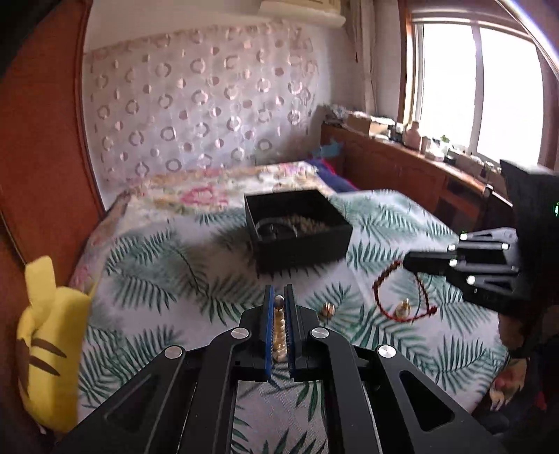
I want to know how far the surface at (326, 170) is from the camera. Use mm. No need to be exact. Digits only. 1432
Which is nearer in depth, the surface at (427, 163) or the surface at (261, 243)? surface at (261, 243)
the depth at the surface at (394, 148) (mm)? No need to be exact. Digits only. 1350
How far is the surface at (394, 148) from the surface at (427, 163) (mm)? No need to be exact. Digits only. 317
